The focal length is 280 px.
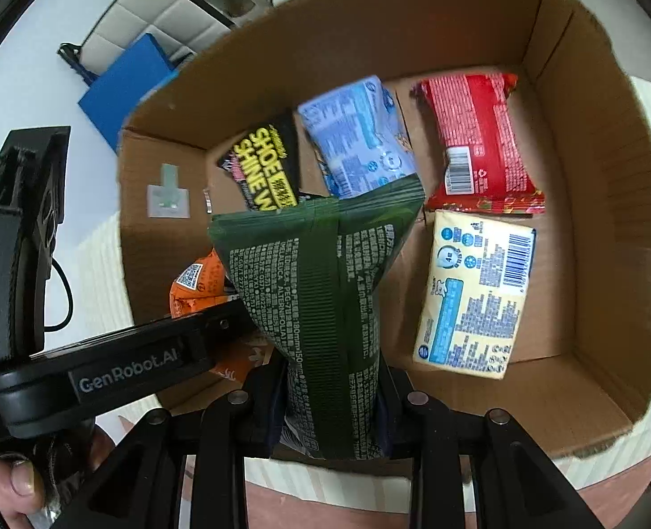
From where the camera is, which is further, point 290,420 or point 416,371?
point 416,371

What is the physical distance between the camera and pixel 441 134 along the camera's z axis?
0.479 ft

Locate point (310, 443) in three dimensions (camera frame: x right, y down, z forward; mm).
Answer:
(-5, 65, 85)

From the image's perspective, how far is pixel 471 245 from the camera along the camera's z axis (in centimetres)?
13.3

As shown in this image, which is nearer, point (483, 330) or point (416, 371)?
point (483, 330)

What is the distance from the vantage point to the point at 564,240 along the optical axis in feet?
0.468

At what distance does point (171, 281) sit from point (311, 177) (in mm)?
147

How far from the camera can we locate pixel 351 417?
0.080 m

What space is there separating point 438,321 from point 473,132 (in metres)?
0.113

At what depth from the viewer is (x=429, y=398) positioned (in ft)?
0.242

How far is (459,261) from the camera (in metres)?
0.137

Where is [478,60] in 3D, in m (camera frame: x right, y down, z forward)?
(0.114, -0.156, 0.141)

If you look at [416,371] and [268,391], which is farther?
[416,371]

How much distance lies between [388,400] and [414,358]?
0.282 ft

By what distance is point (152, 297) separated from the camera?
0.191 m

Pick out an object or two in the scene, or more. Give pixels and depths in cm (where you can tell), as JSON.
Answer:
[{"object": "yellow-and-blue pack", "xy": [476, 293], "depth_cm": 13.3}, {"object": "box", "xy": [597, 186]}, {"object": "dark green packet", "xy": [324, 284], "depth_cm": 7.8}, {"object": "orange packet", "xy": [199, 284], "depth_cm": 12.7}, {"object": "blue panel", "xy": [123, 87]}]

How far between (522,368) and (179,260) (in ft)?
0.957

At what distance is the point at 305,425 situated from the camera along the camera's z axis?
0.084m
